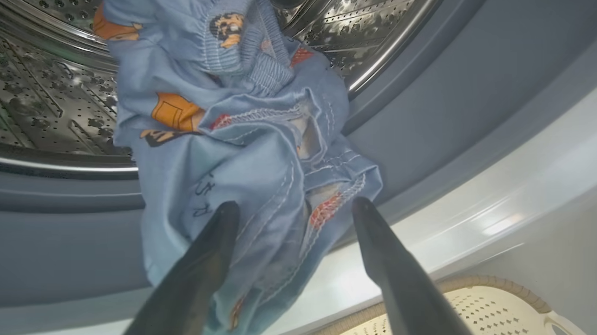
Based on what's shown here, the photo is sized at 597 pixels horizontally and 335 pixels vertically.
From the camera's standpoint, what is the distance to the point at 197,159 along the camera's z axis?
116 mm

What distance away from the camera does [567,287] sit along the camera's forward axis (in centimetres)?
33.8

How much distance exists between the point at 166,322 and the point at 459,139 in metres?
0.119

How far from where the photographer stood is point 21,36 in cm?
30.1

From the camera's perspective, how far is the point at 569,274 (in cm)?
34.3

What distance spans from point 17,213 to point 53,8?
1.083ft

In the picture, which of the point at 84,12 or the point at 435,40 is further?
the point at 84,12

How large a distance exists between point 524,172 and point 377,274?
0.395 ft

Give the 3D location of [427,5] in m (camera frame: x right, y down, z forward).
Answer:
(0.067, -0.085, 0.137)

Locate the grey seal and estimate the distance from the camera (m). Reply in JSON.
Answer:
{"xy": [444, 89], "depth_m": 0.121}

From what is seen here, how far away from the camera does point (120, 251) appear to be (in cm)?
12.7

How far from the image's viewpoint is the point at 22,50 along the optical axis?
29.1 centimetres

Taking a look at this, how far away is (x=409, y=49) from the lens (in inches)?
5.68

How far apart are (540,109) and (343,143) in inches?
3.11

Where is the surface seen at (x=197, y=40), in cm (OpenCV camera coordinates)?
(-4.7, -5.9, 12.3)

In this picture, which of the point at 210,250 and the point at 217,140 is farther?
the point at 217,140

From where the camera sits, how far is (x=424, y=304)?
0.194 feet

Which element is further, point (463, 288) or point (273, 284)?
point (463, 288)
